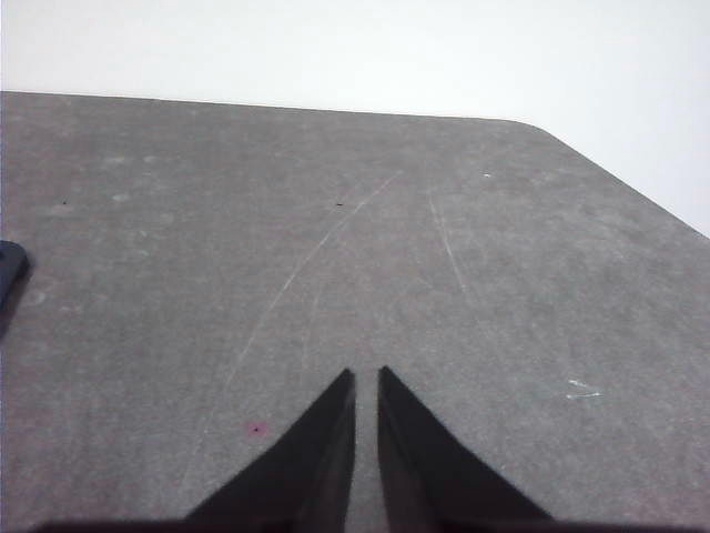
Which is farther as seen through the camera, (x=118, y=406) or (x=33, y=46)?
(x=33, y=46)

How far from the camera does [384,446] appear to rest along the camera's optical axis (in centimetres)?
10.7

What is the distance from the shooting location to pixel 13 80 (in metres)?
0.605

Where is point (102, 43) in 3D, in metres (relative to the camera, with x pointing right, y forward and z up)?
(-0.314, 0.604, 0.266)

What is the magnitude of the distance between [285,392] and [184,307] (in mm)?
95

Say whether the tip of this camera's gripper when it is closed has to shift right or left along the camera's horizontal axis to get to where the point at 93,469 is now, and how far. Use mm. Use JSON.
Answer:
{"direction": "left", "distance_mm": 120}

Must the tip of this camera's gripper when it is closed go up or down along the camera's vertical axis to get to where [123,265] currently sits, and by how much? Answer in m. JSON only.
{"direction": "up", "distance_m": 0.029}

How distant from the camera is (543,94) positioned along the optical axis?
74.0 cm

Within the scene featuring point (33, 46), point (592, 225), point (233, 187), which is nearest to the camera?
point (233, 187)

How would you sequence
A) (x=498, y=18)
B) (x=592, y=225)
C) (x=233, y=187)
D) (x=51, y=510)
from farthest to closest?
(x=498, y=18) > (x=592, y=225) > (x=233, y=187) > (x=51, y=510)

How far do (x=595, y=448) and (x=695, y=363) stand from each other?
12.9cm

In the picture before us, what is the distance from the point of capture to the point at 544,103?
748mm

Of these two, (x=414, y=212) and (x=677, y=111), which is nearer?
(x=414, y=212)

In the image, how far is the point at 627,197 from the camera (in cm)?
59.0

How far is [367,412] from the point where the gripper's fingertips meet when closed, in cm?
15.4

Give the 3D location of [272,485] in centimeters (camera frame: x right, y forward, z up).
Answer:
(-1.3, 7.4, -3.2)

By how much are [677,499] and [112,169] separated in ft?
1.603

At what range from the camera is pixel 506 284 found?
1.287 ft

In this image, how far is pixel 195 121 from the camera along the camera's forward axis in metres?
0.600

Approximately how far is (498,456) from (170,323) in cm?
20.2

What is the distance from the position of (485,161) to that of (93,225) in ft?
1.459

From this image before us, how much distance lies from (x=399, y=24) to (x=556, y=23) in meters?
0.217

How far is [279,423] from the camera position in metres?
0.254

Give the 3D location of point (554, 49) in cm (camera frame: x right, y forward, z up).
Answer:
(26.6, 70.5, 30.3)

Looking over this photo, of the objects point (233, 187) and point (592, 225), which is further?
point (592, 225)

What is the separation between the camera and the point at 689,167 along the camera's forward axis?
817 mm

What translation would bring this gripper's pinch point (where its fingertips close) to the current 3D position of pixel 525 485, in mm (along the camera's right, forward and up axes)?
(77, 121, -77)
